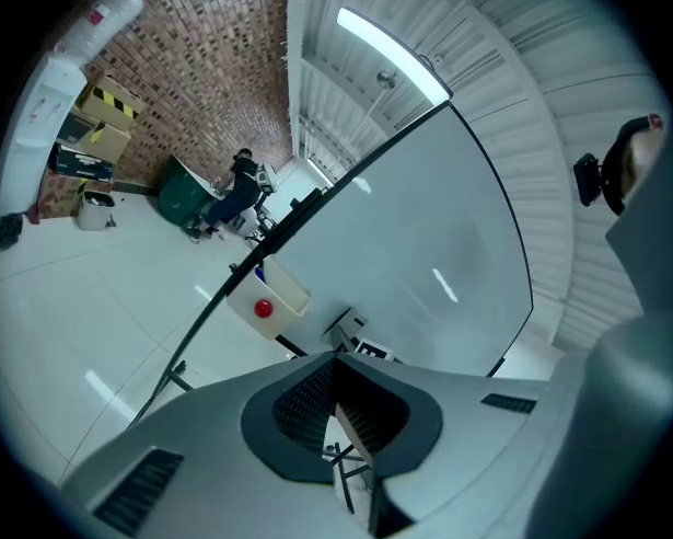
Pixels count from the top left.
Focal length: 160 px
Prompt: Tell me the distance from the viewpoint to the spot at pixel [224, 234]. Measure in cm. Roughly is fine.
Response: 269 cm

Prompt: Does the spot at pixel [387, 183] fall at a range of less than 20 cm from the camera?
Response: No

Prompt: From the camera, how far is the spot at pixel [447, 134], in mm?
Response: 367 mm

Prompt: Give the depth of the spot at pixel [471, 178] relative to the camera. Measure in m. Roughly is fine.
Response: 0.41 m

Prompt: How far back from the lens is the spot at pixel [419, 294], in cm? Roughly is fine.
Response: 45 cm

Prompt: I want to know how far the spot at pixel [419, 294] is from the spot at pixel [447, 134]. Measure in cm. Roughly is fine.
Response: 51 cm

